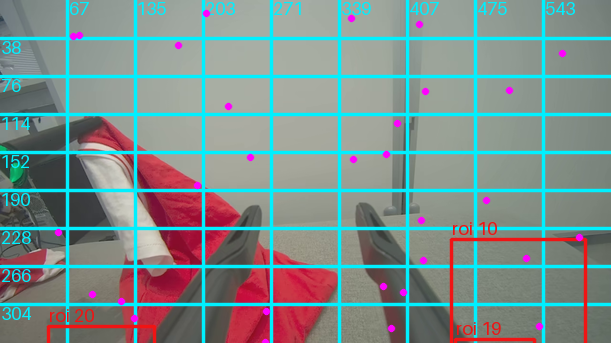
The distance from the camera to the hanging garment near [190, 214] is 27 cm.
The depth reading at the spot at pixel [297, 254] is 35 cm.
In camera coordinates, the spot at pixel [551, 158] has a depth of 63 cm.
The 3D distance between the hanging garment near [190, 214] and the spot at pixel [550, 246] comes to 47 cm.
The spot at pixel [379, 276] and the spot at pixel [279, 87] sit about 63 cm from each other.
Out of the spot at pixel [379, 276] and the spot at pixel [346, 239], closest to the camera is the spot at pixel [379, 276].
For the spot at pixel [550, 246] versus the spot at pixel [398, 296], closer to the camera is the spot at pixel [398, 296].
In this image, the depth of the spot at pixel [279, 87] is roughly 62 cm.
